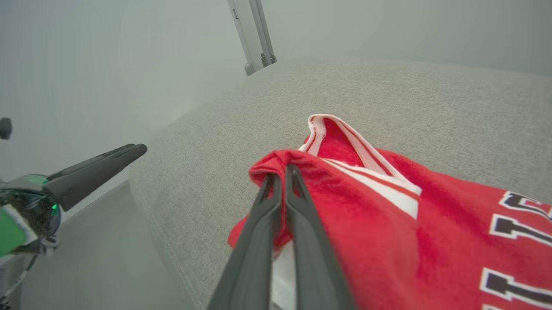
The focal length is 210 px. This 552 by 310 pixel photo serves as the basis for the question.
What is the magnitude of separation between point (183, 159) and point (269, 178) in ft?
0.891

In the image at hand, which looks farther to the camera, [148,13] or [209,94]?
[209,94]

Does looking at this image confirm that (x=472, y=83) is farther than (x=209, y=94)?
No

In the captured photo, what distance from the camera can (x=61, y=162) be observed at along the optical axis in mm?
617

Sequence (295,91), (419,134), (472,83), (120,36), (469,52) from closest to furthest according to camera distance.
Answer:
(419,134) → (472,83) → (295,91) → (469,52) → (120,36)

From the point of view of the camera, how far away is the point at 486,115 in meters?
0.215

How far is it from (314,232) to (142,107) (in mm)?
843

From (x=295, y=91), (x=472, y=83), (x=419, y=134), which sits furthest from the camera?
(x=295, y=91)

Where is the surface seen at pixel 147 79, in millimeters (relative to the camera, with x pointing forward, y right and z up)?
(712, -437, 252)

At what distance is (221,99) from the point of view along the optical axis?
0.458 meters

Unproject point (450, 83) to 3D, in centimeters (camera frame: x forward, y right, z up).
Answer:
(27.6, 23.2, 9.4)

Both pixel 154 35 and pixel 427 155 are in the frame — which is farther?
pixel 154 35

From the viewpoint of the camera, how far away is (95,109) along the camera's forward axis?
2.089 ft

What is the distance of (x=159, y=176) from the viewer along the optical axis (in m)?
0.326

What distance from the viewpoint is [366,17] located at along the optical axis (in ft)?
2.110

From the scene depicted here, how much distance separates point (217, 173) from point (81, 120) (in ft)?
2.067

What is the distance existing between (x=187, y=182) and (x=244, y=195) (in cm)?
10.1

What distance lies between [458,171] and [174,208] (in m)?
0.305

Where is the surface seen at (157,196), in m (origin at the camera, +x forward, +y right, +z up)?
(0.300, -0.169, -0.062)

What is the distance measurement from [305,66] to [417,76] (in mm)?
226

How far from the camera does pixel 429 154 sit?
19.8 centimetres

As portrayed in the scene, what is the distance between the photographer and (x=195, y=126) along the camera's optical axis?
38.9 cm

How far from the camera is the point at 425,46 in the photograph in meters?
0.574
